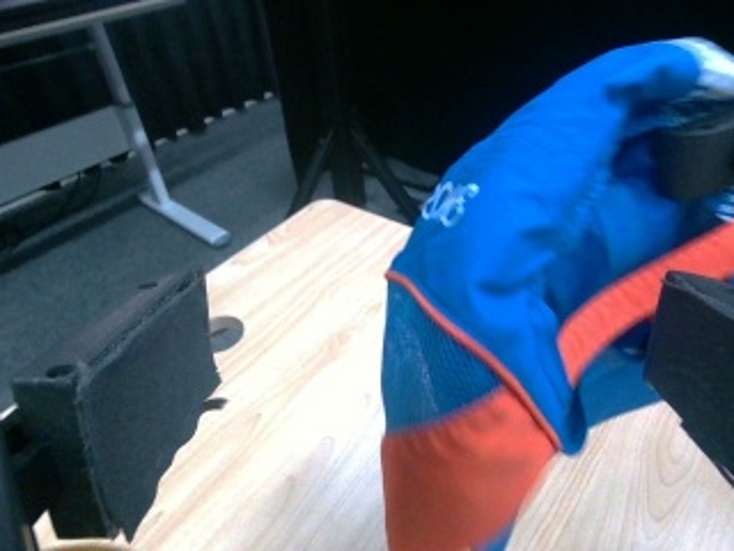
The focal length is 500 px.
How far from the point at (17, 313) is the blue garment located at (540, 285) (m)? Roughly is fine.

About 1.71 m.

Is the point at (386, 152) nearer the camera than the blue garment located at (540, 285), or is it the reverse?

The blue garment located at (540, 285) is in front.

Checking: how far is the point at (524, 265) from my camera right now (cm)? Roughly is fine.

I'd say 11 cm.

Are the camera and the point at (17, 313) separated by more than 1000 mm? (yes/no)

yes

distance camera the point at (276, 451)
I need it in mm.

That's 389 mm.

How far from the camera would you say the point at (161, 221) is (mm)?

It's roughly 1794 mm from the lens.

